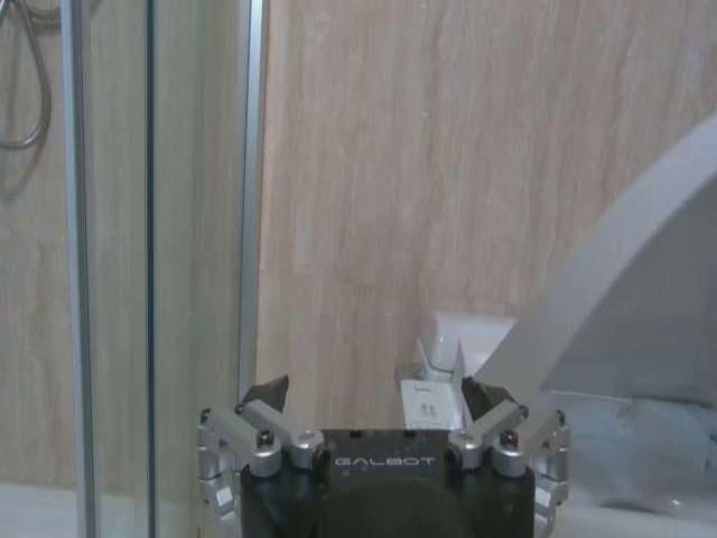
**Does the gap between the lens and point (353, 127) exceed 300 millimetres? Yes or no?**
yes

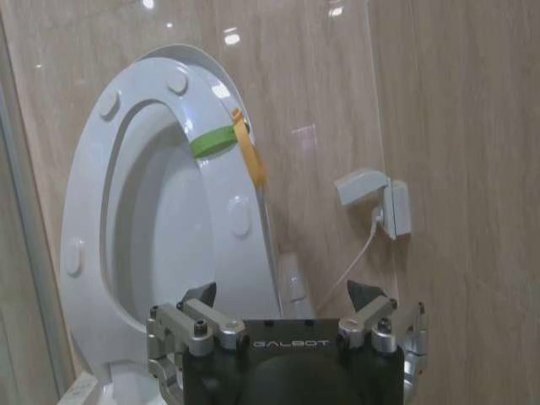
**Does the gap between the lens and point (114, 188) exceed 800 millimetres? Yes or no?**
no

